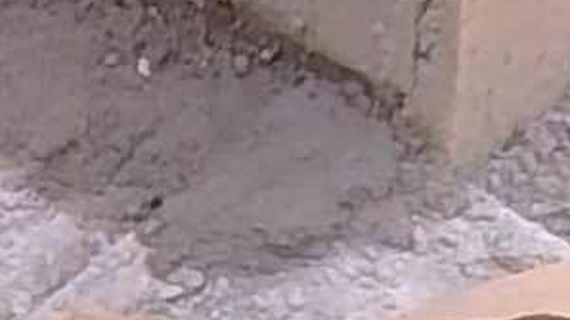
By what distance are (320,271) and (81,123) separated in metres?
0.17

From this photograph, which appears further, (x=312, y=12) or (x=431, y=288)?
(x=312, y=12)

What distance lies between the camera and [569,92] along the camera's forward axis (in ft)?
2.16

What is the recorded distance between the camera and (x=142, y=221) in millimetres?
598

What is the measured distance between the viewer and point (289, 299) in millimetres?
558

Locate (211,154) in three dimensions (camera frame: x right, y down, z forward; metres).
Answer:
(-0.037, -0.003, 0.620)

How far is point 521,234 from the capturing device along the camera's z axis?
1.886ft

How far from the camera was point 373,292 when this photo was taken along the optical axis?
56.0 centimetres

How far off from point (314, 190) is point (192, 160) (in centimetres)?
7.5

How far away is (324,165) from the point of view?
23.42 inches

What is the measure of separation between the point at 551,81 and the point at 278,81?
142 mm

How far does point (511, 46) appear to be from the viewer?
0.59 m

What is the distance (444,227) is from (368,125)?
2.73 inches

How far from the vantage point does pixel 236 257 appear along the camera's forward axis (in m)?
0.57

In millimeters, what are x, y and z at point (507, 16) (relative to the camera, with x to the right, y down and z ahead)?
(102, -66, 574)

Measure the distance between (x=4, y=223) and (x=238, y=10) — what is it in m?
0.17

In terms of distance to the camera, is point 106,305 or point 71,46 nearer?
point 106,305

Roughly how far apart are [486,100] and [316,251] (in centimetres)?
11.4

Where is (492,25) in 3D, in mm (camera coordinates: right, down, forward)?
(94, -61, 567)

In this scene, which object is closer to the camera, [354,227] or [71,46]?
[354,227]

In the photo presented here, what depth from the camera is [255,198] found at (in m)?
0.59
